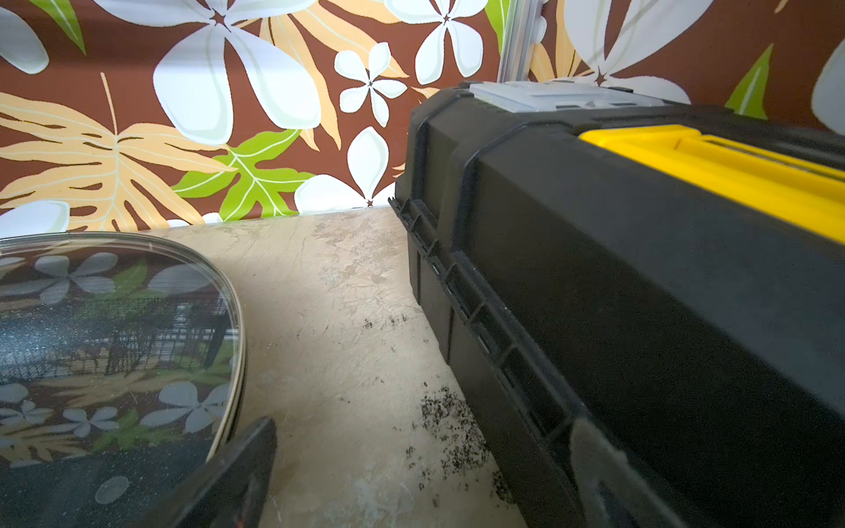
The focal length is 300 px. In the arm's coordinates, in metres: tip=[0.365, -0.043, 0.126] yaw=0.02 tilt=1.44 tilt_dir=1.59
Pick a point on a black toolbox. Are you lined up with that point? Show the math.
Black toolbox: pixel (629, 303)
Going straight down, the gripper lands: below the image
Gap right in the image: about 0.058 m
Gap up in the image: about 0.016 m
Image right, in the arm's axes = (cos(yaw), sin(yaw)) = (cos(0.02), sin(0.02)) = (1.000, 0.020)
Image up, in the arm's axes = (-sin(yaw), cos(yaw)) = (-0.020, 1.000)
Move = gap right * image right + gap up * image up = 0.058 * (1.000, 0.020) + 0.016 * (-0.020, 1.000) = (0.058, 0.017) m
New position = tip + move = (0.365, -0.043) + (0.058, 0.017) = (0.423, -0.026) m
Distance to move = sqrt(0.058^2 + 0.017^2) = 0.060 m
Lined up (within 0.02 m)? 0.060 >= 0.02, so no
